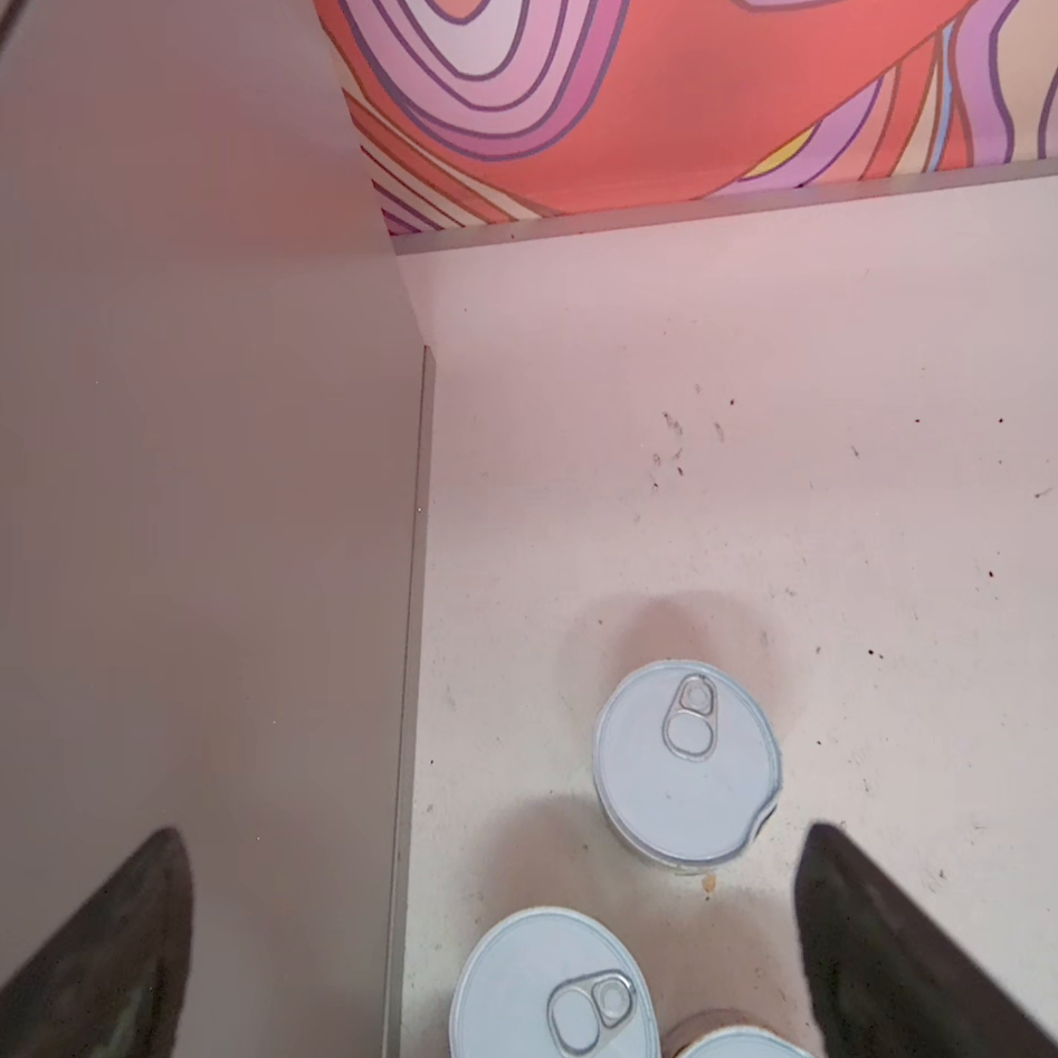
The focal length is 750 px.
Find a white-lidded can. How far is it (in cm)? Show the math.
Location: (550, 1008)
Edge pixels: (450, 1009), (653, 1009)
Size in the image = 653 - 450 = 203 px
Physical size: about 7.4 cm
Depth = focal length * physical size / size in the image = 750 * 7.4 / 203 = 27.3 cm
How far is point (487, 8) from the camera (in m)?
0.46
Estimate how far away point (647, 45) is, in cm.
47.3
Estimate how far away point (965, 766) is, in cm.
34.2
